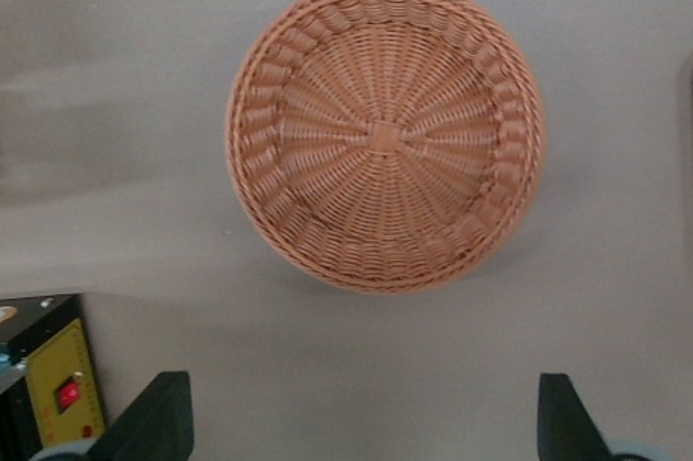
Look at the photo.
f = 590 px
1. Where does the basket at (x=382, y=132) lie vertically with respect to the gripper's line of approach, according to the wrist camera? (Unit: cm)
up by 4.1
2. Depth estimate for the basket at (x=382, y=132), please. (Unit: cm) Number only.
58.3
